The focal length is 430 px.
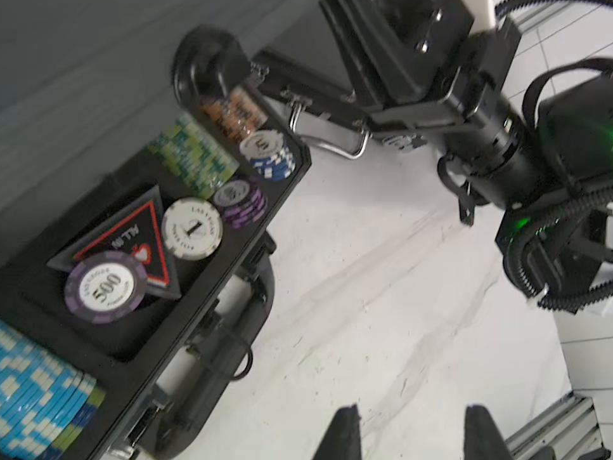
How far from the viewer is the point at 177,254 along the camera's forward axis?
1.042ft

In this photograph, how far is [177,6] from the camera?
5.27 inches

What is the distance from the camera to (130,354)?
11.53 inches

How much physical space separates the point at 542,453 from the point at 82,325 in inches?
25.53

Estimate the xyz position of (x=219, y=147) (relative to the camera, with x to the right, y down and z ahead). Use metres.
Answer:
(-0.063, -0.061, 0.343)

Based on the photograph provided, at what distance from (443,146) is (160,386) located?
0.805 ft

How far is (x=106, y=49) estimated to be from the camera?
0.395 ft

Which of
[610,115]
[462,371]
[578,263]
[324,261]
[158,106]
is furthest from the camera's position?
[462,371]

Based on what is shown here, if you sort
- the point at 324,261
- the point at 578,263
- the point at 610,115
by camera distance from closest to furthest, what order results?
the point at 610,115 < the point at 578,263 < the point at 324,261

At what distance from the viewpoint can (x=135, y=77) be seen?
12.8 cm

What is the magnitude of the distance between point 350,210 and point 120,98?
0.40m

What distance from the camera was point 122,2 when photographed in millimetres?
123

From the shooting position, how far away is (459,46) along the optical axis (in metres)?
0.21

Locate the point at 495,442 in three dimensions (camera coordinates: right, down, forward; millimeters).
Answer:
(36, 37, 78)

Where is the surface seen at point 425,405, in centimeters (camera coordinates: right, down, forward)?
(14.5, 19.3, 51.2)

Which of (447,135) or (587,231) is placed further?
(587,231)

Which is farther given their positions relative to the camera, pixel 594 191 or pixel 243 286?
pixel 243 286

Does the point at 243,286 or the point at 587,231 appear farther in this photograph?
the point at 243,286

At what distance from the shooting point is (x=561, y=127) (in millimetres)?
228

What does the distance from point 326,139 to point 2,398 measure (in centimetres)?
36.3

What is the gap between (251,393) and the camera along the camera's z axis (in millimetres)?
385

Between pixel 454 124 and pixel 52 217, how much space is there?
17.4 cm
